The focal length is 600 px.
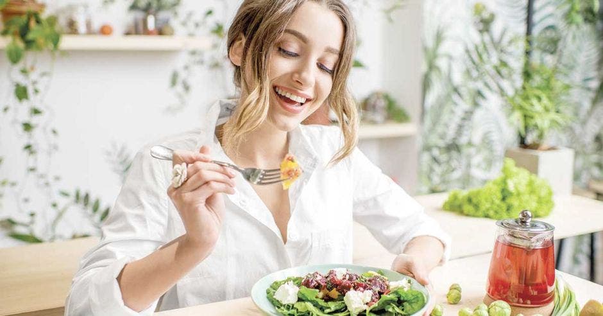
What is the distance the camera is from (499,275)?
1.32 metres

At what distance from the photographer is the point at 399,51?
4465 millimetres

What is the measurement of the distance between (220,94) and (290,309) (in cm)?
305

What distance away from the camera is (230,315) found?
1.29m

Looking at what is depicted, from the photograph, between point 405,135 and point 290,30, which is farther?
point 405,135

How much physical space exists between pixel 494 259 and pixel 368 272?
0.92ft

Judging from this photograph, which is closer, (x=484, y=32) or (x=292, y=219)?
(x=292, y=219)

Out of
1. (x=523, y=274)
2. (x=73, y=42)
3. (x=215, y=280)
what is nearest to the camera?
(x=523, y=274)

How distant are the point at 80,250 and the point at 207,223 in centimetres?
116

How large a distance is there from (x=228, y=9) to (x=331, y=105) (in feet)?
8.29

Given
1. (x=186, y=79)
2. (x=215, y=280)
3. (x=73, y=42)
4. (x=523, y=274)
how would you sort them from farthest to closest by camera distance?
(x=186, y=79), (x=73, y=42), (x=215, y=280), (x=523, y=274)

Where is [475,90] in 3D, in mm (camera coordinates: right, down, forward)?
(1194, -466, 4152)

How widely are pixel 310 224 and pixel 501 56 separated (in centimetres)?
287

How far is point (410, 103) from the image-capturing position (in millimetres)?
4453

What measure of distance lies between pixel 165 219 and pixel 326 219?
18.2 inches

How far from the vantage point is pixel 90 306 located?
122 centimetres

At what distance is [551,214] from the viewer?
239cm

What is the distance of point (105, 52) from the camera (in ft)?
12.2

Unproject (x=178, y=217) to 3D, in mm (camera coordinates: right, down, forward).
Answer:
(-305, 147, 1497)

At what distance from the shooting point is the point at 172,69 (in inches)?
154

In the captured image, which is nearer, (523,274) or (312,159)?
(523,274)

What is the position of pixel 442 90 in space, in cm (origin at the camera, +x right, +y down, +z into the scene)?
(100, -47, 425)

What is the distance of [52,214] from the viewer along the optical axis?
147 inches
